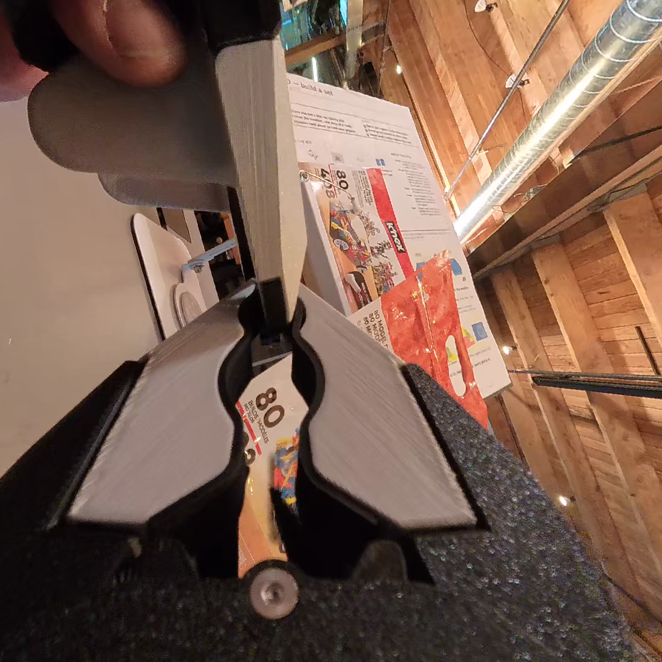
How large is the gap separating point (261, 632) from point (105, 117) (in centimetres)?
10.3

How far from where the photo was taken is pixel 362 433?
8.0cm

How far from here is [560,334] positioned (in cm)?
533.2

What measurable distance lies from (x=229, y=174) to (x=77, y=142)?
3.5 cm

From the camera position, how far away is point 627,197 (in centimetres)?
357.5

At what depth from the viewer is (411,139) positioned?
62.6 cm

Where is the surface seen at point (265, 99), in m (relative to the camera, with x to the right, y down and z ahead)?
(-0.015, -0.049, 0.087)

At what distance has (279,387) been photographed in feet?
1.058

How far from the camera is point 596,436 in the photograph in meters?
5.169

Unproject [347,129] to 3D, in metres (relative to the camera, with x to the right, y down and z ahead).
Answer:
(0.015, -0.253, 0.528)

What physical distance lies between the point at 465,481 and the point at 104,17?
4.35 inches

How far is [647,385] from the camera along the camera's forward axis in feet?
12.091

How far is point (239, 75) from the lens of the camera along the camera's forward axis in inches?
3.31

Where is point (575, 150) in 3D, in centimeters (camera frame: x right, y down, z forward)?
(182.7, -138.9, 349.2)

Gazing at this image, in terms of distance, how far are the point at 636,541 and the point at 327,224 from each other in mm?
5933

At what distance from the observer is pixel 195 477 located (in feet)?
0.221
